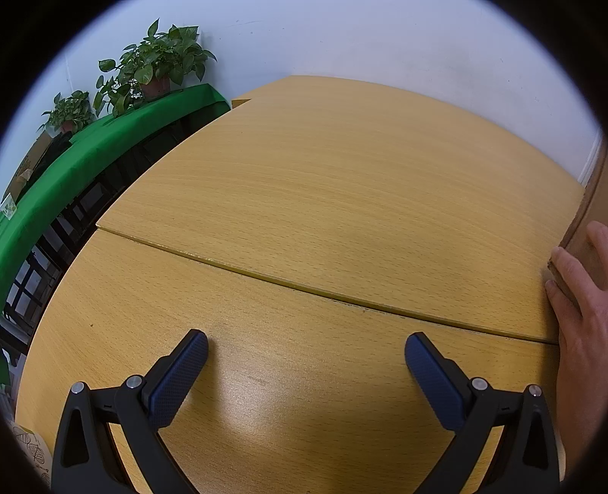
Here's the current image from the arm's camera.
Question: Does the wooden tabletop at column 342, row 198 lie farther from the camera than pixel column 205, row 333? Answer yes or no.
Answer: yes

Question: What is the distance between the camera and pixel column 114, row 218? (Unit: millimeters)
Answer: About 171 mm.

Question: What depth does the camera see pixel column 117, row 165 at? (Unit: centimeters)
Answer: 57 cm.

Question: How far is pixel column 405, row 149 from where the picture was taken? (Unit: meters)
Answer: It's 0.24 m away.

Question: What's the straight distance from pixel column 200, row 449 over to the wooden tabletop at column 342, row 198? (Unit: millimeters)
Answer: 182 mm or so.

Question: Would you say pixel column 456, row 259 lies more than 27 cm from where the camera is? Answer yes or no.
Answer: no

